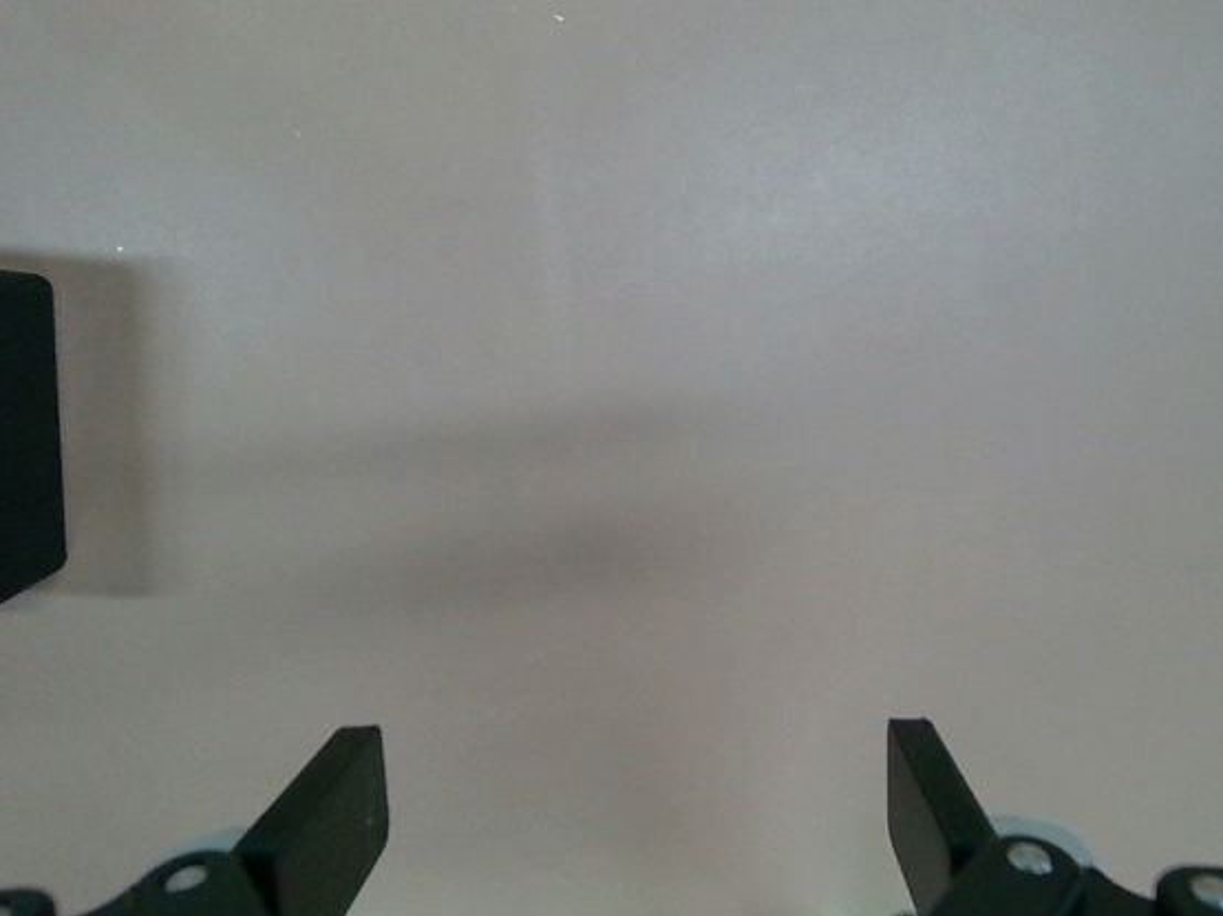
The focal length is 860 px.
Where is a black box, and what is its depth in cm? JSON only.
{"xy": [23, 502], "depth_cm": 58.8}
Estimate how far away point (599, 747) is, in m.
0.667
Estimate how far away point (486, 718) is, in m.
0.666
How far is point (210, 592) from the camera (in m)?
0.654
